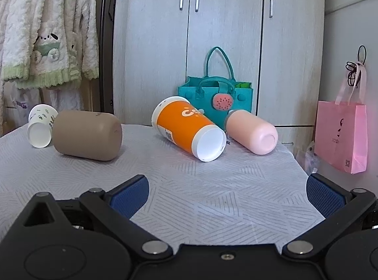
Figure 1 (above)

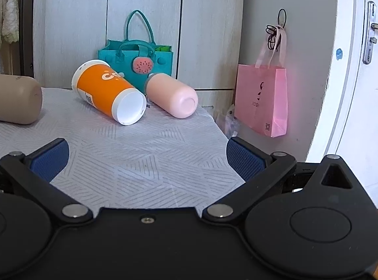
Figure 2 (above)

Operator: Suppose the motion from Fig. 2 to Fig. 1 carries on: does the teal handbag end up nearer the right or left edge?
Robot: right
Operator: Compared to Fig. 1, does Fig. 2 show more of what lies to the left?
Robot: no
